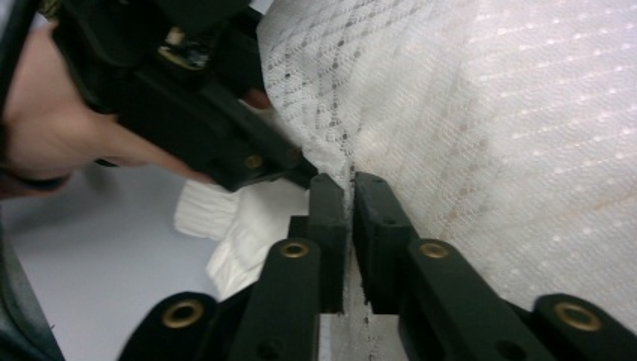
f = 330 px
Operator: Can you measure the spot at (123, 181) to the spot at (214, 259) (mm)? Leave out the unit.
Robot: 97
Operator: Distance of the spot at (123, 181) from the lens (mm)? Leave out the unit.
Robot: 241
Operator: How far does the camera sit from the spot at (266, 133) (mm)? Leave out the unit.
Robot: 134
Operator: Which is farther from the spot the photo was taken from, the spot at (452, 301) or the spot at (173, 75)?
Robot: spot at (173, 75)
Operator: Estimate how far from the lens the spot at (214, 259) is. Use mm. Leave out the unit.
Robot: 211
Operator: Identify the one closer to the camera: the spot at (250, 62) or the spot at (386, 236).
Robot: spot at (386, 236)
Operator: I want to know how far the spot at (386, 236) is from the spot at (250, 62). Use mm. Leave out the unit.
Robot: 119
